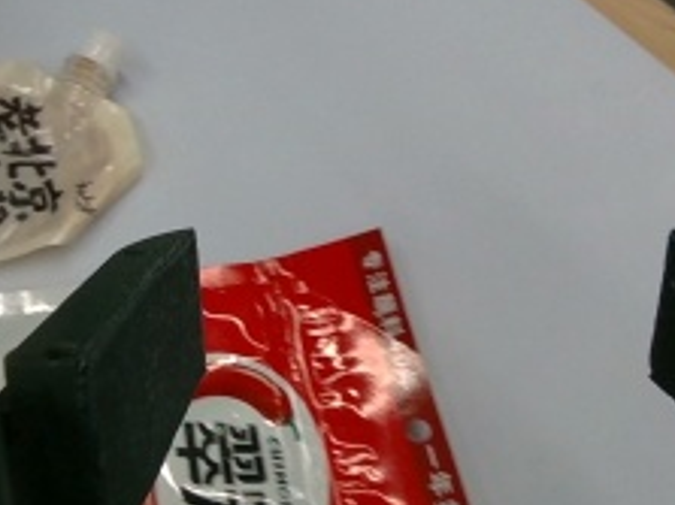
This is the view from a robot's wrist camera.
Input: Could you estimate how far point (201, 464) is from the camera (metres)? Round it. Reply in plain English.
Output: Roughly 0.22 metres.
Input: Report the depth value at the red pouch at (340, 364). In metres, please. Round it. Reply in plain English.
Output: Its depth is about 0.24 metres.
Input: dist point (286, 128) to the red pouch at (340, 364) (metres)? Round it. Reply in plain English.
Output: 0.12 metres
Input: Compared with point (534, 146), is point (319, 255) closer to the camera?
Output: yes
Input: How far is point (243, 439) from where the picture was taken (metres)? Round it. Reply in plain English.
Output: Depth: 0.22 metres.
